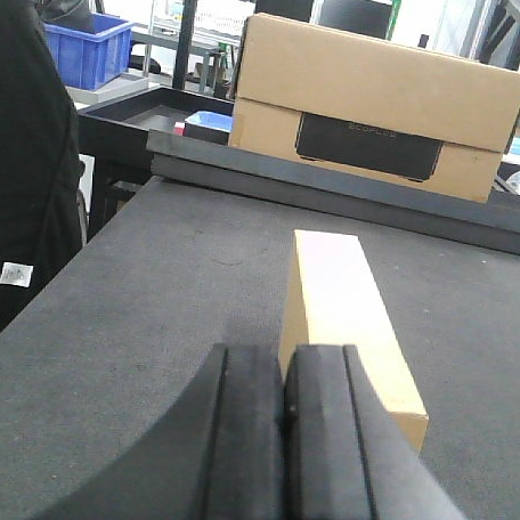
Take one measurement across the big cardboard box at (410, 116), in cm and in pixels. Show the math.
Actual size ~ 47.4 cm
Endpoints: (238, 78), (510, 139)
Size in pixels = sqrt((510 - 238)**2 + (139 - 78)**2) = 279 px
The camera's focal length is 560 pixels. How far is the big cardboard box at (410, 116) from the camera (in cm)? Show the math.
Depth = focal length * actual size / size in pixels = 560 * 47.4 / 279 = 95.1 cm
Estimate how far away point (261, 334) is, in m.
0.575
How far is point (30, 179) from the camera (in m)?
0.834
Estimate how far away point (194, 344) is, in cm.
52.7
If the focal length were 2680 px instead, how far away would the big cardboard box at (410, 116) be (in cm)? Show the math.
Depth = focal length * actual size / size in pixels = 2680 * 47.4 / 279 = 455.3 cm
